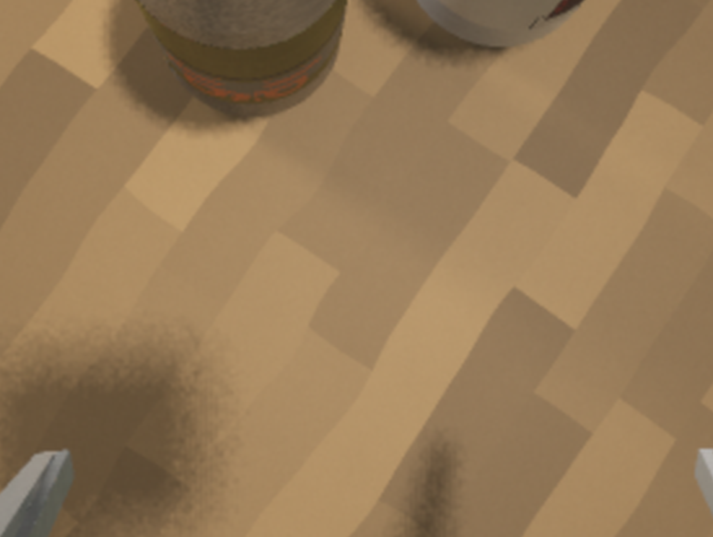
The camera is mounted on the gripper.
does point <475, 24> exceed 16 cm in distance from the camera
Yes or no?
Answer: yes
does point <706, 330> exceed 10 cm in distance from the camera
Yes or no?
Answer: yes
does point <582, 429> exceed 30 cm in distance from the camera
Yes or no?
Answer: no
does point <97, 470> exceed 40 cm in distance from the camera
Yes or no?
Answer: no
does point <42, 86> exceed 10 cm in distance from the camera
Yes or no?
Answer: yes
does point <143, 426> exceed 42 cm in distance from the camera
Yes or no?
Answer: no
